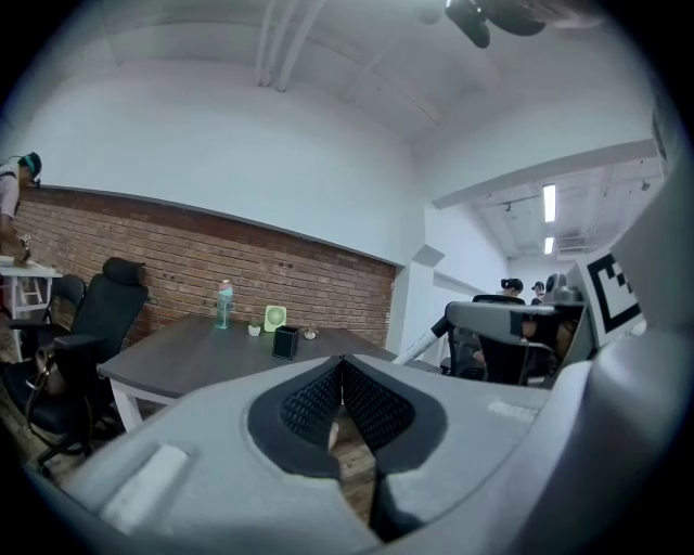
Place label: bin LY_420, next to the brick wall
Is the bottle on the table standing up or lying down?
Standing upright
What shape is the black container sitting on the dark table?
It is box-shaped, with straight sides and square corners.
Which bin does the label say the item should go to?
The item should go to bin LY_420.
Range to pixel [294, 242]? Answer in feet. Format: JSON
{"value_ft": 4.0}
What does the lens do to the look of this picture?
Wide fisheye distortion with dark corners
